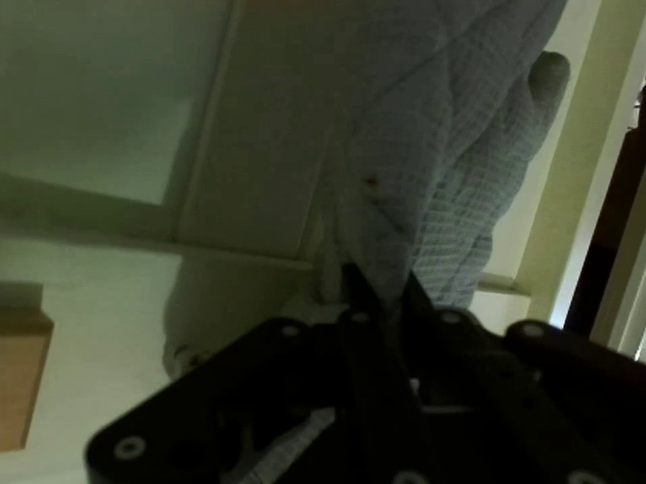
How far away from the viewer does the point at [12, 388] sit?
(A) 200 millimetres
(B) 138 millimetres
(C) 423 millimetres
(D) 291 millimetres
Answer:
(B) 138 millimetres
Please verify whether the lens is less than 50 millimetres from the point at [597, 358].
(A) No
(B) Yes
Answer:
(A) No
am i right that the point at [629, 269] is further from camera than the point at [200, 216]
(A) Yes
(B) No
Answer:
(A) Yes
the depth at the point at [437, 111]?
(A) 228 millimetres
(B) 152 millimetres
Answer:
(B) 152 millimetres
